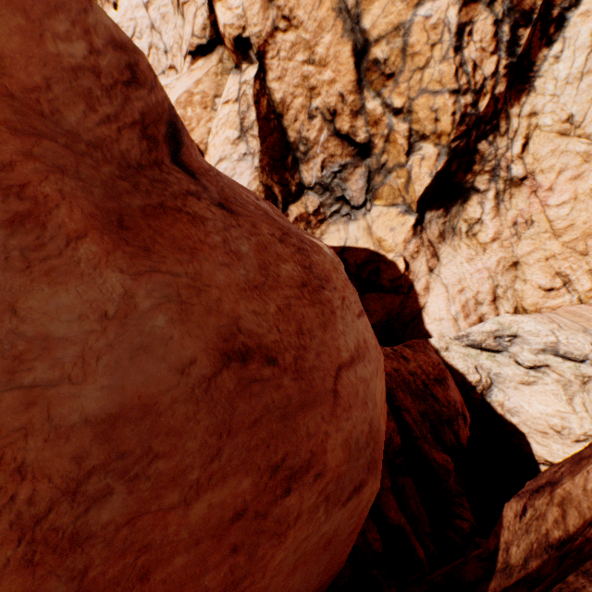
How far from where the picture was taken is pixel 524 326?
13.2 meters

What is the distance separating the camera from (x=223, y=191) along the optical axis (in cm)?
346

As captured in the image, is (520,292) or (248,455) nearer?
(248,455)

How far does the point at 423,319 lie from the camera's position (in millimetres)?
15562

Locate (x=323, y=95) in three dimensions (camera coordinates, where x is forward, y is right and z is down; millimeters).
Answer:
(16188, 1492, -10952)

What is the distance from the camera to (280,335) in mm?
2674

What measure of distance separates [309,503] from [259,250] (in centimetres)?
236

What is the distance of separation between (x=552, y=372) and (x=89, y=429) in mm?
16616

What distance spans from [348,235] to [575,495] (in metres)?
15.9

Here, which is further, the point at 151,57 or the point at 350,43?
the point at 151,57

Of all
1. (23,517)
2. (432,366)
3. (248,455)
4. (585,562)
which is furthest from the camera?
(432,366)

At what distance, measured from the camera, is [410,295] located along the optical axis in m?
15.8

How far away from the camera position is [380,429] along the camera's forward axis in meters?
3.66

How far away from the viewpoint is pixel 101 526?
150cm

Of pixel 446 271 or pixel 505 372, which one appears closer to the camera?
pixel 505 372

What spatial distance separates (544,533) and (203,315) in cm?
556

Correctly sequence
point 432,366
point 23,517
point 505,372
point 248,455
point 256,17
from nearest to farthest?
point 23,517
point 248,455
point 432,366
point 505,372
point 256,17

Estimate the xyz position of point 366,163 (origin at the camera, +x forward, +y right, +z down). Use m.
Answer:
(17.31, 4.14, -7.76)

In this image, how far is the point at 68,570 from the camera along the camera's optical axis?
1.42m

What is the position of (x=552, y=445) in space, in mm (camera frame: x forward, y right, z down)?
(12539, 10874, 6328)

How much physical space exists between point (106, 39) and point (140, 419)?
2325mm

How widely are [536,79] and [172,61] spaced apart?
949 inches

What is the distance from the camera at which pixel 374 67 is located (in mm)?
14461
